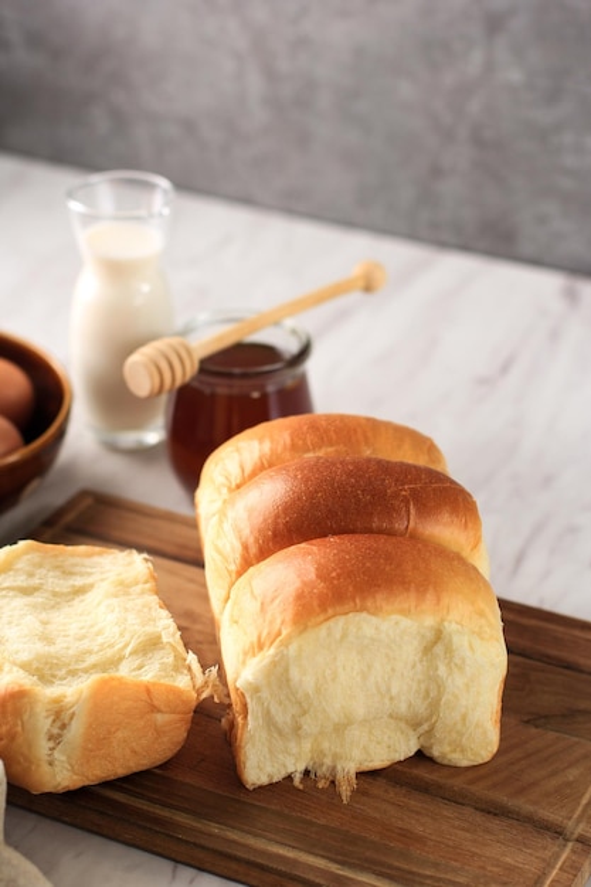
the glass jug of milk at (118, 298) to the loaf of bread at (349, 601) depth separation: 8.2 in
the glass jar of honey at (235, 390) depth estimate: 34.3 in
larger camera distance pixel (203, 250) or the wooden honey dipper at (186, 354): pixel (203, 250)
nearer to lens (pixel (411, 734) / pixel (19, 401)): pixel (411, 734)
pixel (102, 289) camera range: 36.5 in
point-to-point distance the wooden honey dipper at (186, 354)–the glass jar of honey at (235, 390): 1.2 in
